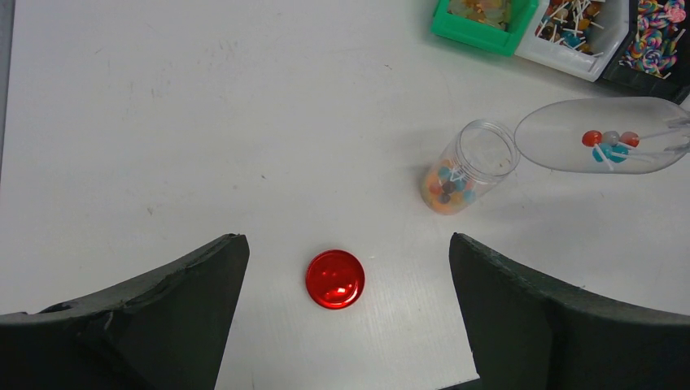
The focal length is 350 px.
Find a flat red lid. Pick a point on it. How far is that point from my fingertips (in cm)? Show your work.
Where the fingertips would meet: at (346, 242), depth ≈ 14.9 cm
Flat red lid: at (334, 279), depth ≈ 39.2 cm
Ahead = object depth − fingertip depth = 39.2 − 14.9 = 24.3 cm
Right of the fingertips ≈ -1.5 cm
Down from the fingertips ≈ 7.1 cm
Total distance = √(ahead² + right² + down²) = √(24.3² + (-1.5)² + 7.1²) = 25.4 cm
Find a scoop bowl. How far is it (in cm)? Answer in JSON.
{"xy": [602, 136], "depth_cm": 28.8}
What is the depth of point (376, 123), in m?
0.469
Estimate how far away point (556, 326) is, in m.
0.072
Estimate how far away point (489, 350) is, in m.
0.106
